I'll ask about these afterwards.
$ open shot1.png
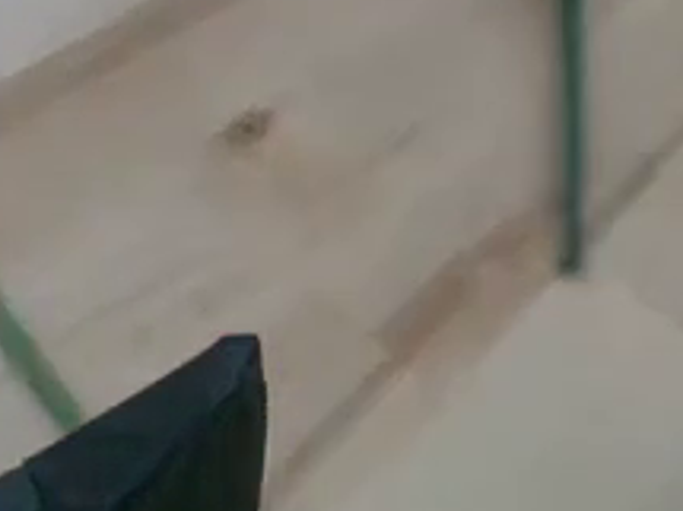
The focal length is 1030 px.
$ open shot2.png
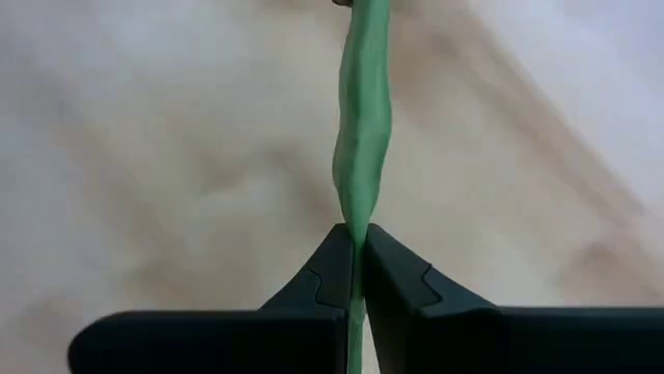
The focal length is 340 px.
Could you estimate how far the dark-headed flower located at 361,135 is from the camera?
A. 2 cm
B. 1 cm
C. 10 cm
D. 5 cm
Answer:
C. 10 cm
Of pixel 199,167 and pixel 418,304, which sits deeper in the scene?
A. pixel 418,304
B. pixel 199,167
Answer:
B. pixel 199,167
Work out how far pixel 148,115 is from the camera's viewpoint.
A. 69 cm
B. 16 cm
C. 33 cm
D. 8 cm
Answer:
B. 16 cm
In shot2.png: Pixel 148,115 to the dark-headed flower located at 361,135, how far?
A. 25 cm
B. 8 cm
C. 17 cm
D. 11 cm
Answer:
D. 11 cm
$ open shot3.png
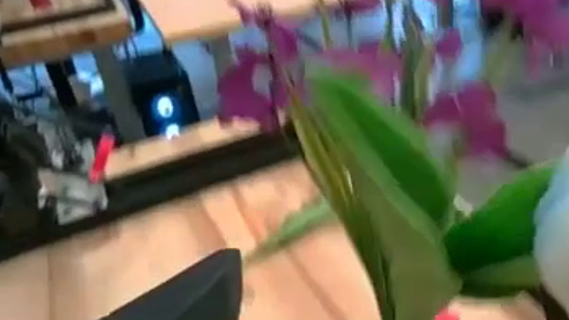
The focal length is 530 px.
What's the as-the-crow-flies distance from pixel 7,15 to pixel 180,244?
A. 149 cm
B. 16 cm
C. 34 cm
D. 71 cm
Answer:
A. 149 cm
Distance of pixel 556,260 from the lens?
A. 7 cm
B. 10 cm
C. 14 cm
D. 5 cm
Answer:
A. 7 cm
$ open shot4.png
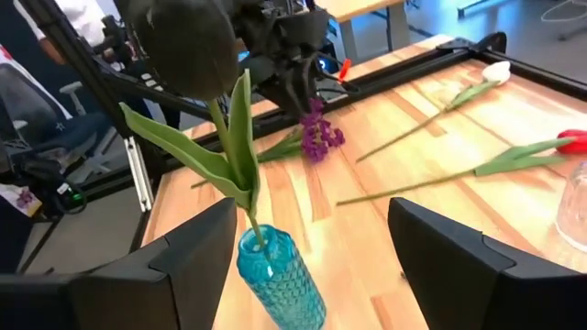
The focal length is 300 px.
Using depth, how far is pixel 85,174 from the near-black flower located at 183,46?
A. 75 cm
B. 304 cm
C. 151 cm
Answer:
B. 304 cm
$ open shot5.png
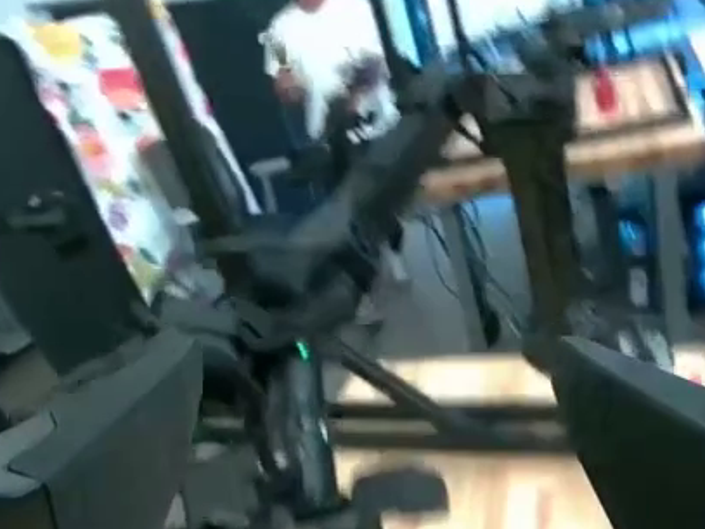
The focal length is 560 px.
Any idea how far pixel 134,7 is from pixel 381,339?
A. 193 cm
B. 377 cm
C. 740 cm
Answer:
A. 193 cm
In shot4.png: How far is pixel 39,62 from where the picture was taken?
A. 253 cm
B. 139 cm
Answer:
A. 253 cm
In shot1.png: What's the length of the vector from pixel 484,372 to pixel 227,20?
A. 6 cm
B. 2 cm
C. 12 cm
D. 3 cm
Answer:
C. 12 cm
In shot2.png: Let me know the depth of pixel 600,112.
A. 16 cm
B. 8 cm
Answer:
A. 16 cm
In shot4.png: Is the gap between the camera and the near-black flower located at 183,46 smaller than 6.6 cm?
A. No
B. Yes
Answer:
A. No
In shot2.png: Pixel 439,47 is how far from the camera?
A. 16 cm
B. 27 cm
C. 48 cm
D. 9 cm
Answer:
A. 16 cm
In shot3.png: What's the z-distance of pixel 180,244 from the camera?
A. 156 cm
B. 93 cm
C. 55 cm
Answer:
C. 55 cm
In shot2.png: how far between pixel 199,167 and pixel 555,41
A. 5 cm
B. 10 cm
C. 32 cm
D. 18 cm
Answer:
D. 18 cm
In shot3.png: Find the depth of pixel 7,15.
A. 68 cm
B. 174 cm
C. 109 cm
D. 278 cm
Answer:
B. 174 cm
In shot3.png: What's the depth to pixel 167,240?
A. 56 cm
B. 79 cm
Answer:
A. 56 cm
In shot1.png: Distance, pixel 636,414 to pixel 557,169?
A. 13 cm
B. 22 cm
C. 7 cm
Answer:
C. 7 cm
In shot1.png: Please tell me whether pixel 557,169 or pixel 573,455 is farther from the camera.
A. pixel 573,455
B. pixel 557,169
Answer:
B. pixel 557,169
